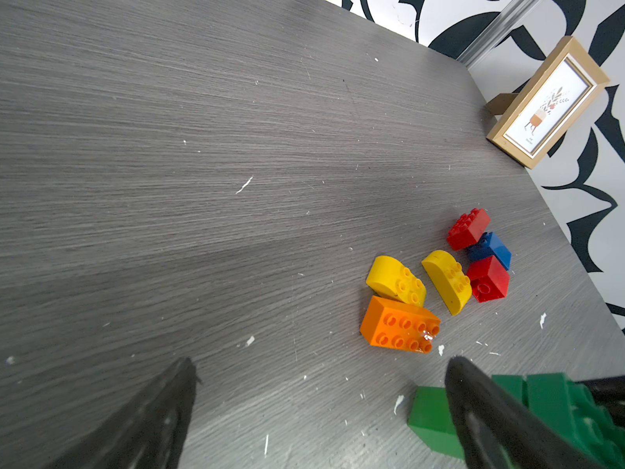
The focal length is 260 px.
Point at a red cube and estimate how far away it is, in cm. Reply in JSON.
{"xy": [487, 274], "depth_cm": 29.7}
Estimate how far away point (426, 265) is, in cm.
29.2
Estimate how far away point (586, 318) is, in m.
0.452
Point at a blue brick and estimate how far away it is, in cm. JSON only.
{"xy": [490, 246], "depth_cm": 32.4}
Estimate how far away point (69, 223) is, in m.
0.155
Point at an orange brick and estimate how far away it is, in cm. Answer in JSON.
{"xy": [399, 326], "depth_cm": 21.2}
